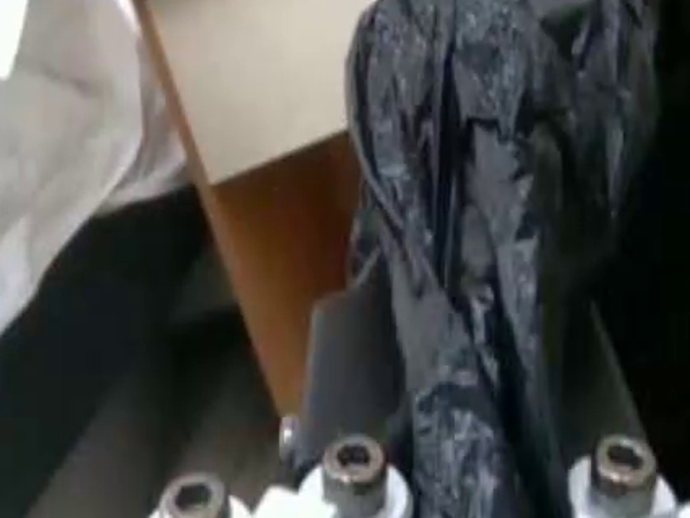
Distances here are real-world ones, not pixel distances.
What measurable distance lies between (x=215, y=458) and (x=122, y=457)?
13.7cm

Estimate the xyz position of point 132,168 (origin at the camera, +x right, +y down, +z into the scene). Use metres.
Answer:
(-0.183, -0.059, 0.698)

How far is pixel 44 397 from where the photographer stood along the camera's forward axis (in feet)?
2.14

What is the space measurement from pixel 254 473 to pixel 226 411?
5.40 inches

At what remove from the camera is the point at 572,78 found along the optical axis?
0.414ft

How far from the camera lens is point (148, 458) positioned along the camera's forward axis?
0.93 metres

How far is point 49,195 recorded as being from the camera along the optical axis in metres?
0.59

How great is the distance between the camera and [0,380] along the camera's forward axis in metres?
0.60

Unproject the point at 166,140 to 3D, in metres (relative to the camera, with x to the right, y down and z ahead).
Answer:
(-0.166, -0.084, 0.753)

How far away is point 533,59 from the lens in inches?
4.87

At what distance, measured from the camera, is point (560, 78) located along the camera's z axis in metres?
0.12

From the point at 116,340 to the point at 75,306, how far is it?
7.5 cm

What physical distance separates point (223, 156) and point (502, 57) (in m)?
0.64

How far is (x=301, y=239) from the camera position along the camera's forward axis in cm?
90.0

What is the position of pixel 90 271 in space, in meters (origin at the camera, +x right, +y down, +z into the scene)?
(-0.225, 0.009, 0.715)

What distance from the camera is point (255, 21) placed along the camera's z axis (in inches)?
27.18
